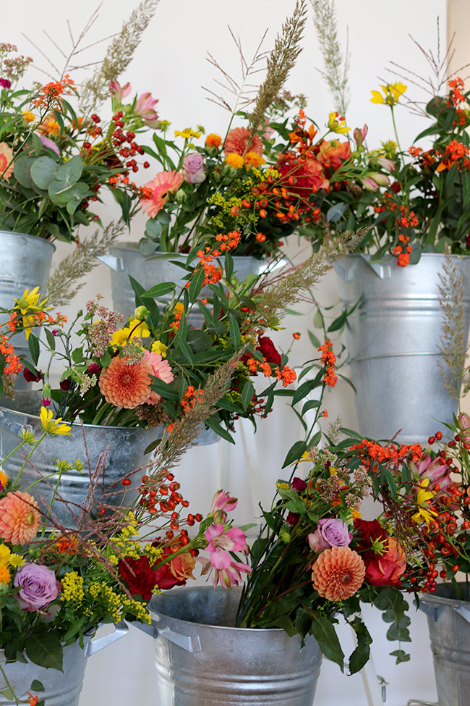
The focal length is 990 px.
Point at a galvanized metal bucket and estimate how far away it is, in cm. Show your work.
Position in the image: (157, 275)
Endpoints: (111, 275), (259, 272)
Span in pixels = sqrt((259 - 111)**2 + (275 - 272)**2) = 148 px
True span ~ 25.3 cm
Depth = focal length * true span / span in pixels = 990 * 25.3 / 148 = 169.2 cm
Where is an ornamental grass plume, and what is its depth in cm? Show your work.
Position in the image: (81, 263)
Endpoints: (48, 301), (121, 219)
Span in pixels = sqrt((121 - 48)**2 + (301 - 219)**2) = 110 px
True span ~ 16.4 cm
Depth = focal length * true span / span in pixels = 990 * 16.4 / 110 = 147.6 cm
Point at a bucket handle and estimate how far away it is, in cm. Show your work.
Position in the image: (171, 636)
Endpoints: (133, 623), (200, 646)
Span in pixels = sqrt((200 - 133)**2 + (646 - 623)**2) = 71 px
True span ~ 9.8 cm
Depth = focal length * true span / span in pixels = 990 * 9.8 / 71 = 136.6 cm
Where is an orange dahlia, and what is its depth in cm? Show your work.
Position in the image: (338, 573)
Endpoints: (319, 595), (356, 552)
Span in pixels = sqrt((356 - 319)**2 + (595 - 552)**2) = 57 px
True span ~ 7.6 cm
Depth = focal length * true span / span in pixels = 990 * 7.6 / 57 = 132.0 cm
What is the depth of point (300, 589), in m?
1.391
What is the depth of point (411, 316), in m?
1.785
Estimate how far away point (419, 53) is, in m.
2.158
